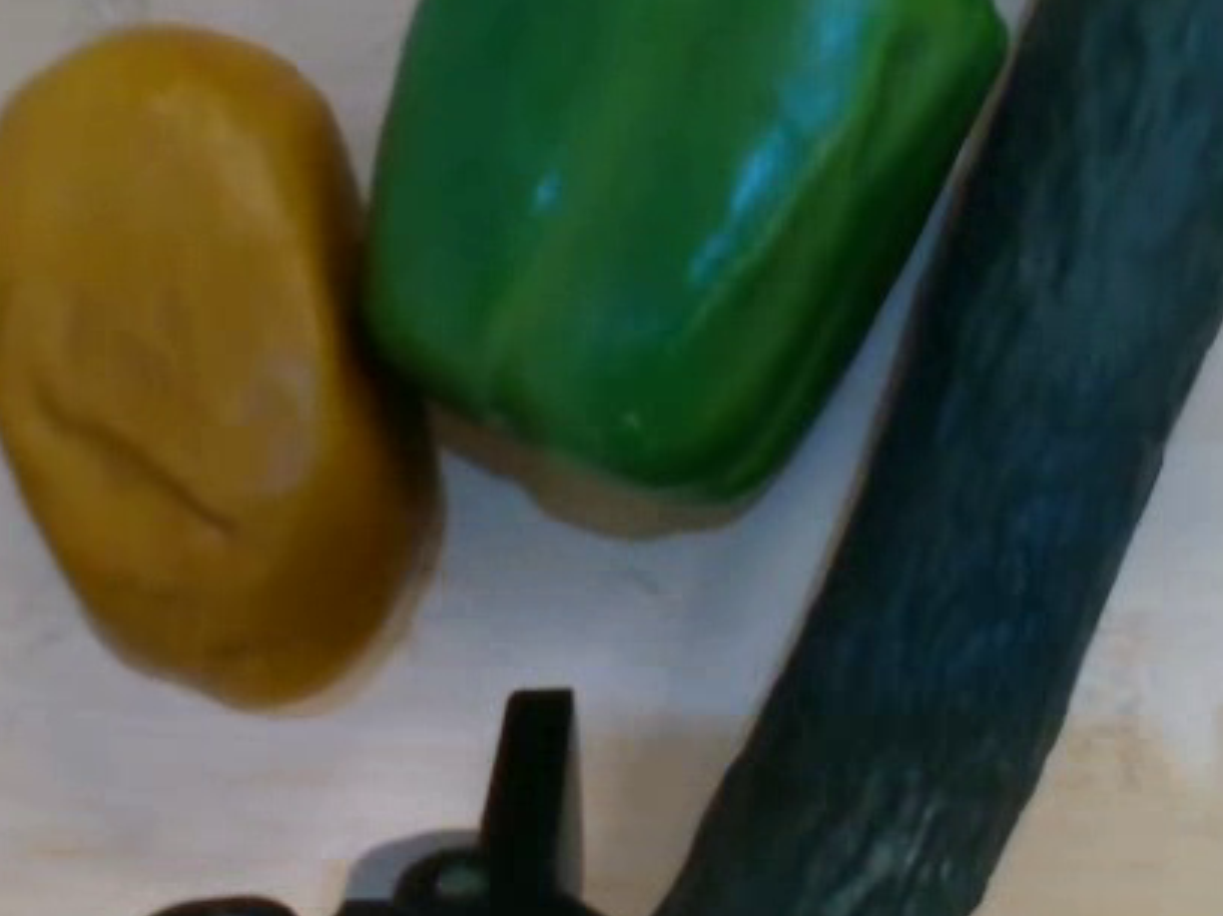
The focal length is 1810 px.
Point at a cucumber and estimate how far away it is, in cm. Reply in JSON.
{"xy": [1119, 310], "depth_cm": 22.1}
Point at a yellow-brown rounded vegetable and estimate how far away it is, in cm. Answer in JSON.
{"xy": [199, 367], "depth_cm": 20.9}
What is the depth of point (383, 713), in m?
0.267
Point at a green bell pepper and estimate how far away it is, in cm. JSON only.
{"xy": [680, 124], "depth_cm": 20.1}
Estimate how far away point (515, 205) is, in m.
0.204
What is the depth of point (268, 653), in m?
0.224
